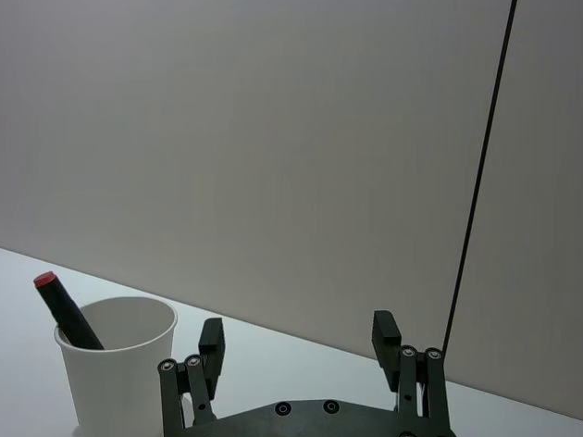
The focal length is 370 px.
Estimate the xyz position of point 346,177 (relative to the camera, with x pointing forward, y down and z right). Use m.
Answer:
(0.427, -0.048, 0.064)

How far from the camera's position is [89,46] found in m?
0.530

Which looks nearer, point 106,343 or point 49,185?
point 106,343

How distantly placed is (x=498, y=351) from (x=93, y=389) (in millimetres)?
398

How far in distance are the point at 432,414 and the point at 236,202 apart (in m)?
0.399

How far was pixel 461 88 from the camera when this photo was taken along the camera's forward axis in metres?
0.364

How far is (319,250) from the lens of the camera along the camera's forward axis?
0.459 m

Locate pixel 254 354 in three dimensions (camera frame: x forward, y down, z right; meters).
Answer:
(0.452, 0.169, -0.045)

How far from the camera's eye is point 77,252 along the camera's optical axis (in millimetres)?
633

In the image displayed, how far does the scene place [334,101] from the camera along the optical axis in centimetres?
41.5

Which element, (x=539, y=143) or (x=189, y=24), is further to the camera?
(x=189, y=24)

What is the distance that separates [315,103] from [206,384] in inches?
13.81

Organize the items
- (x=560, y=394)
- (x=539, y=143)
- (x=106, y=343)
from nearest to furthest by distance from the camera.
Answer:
(x=106, y=343) → (x=539, y=143) → (x=560, y=394)

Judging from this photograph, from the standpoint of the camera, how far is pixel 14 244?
0.699 m

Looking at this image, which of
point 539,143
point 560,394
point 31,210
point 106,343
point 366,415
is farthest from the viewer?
point 31,210

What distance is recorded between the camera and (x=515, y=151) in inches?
14.05

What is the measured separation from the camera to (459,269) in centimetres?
40.0

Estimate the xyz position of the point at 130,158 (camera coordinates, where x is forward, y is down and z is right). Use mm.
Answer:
(545, -90, -242)

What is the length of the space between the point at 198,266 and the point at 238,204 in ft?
0.395

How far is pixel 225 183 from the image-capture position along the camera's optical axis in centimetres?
49.1

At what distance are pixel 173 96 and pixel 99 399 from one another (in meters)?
0.378

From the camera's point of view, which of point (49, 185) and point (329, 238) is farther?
point (49, 185)

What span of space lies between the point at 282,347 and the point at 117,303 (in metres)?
0.221
